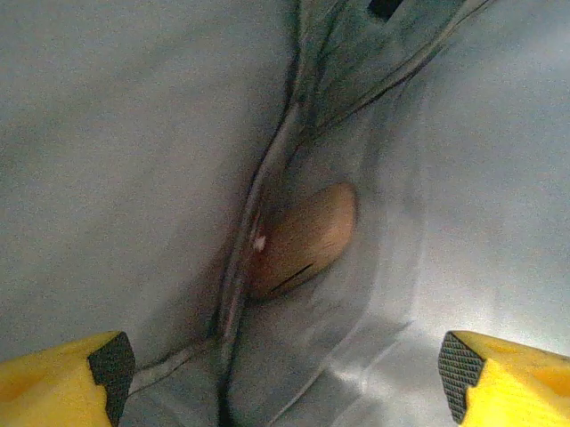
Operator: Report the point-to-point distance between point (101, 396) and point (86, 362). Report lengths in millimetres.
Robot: 11 mm
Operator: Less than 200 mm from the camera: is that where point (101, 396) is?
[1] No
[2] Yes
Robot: 2
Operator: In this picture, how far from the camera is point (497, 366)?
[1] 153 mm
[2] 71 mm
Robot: 2
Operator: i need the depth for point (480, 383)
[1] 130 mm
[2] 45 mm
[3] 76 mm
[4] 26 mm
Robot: 3
